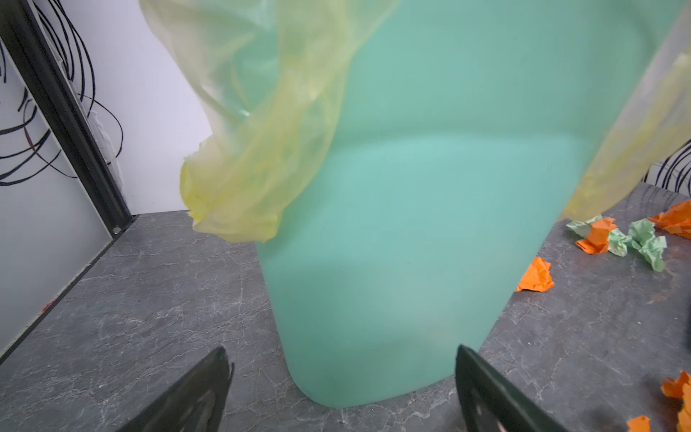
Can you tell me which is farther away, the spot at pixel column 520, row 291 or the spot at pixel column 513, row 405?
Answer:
The spot at pixel column 520, row 291.
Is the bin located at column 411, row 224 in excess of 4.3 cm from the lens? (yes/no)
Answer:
Yes.
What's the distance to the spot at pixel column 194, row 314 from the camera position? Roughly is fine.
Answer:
~27 cm.
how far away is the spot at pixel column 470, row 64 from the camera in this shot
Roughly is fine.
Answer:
~7 cm.
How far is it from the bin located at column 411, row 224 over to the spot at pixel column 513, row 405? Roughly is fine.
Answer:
~6 cm.
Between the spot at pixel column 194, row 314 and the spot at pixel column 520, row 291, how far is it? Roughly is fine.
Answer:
~39 cm.
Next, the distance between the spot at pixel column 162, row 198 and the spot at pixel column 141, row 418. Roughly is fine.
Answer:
~53 cm.
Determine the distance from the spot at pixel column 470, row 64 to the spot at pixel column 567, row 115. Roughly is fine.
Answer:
~5 cm.
